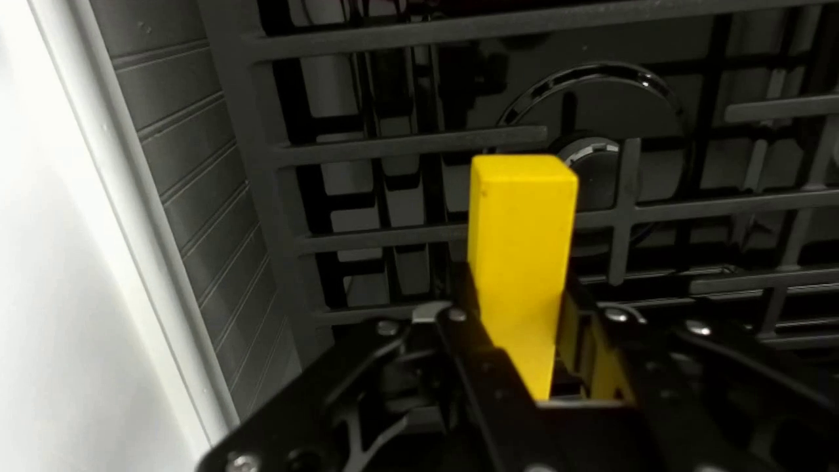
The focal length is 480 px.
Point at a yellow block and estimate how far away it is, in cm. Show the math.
Pixel: (522, 192)
Endpoints: (472, 273), (564, 278)
Span in pixels = sqrt((564 - 472)^2 + (278 - 273)^2) = 92 px
True span: about 2.9 cm
Distance = focal length * true span / span in pixels = 480 * 2.9 / 92 = 15.1 cm
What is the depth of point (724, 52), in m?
0.270
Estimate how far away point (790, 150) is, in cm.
27.1
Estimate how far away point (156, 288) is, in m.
0.302
